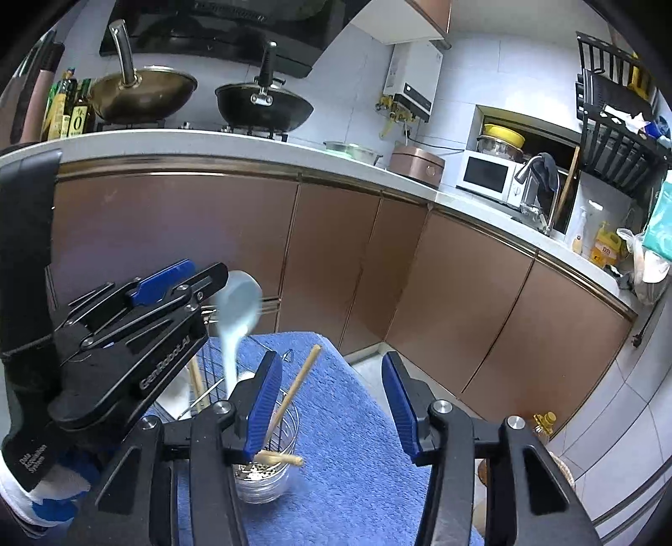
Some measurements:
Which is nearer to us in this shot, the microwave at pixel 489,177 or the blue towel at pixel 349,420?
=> The blue towel
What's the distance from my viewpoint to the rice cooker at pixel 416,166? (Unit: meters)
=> Roughly 1.164 meters
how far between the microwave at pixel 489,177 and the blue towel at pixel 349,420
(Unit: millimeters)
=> Roughly 1396 millimeters
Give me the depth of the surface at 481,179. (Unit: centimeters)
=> Roughly 115.8 centimeters
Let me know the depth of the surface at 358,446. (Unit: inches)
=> Roughly 11.5 inches
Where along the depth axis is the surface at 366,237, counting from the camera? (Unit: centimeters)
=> Roughly 77.4 centimeters
